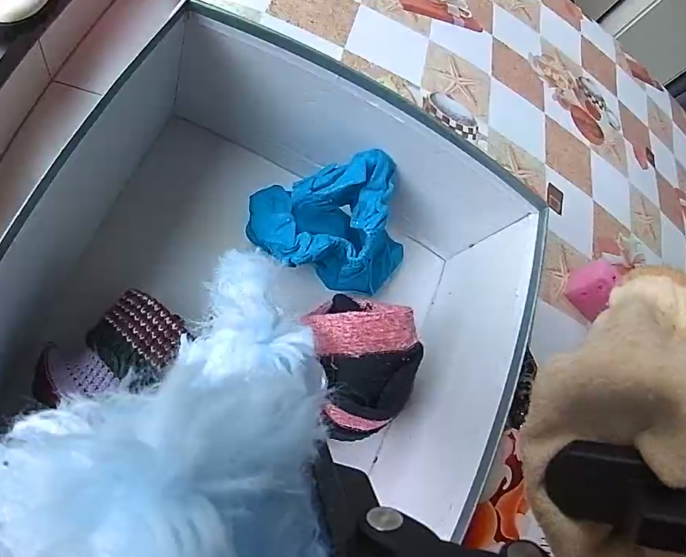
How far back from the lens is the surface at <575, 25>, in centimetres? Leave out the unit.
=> 48.5
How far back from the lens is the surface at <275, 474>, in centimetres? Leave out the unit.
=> 7.7
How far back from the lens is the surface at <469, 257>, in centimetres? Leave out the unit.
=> 28.5
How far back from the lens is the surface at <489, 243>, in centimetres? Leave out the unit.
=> 26.9
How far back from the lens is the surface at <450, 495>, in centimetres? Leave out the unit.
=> 18.3
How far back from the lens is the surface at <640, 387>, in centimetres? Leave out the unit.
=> 7.4
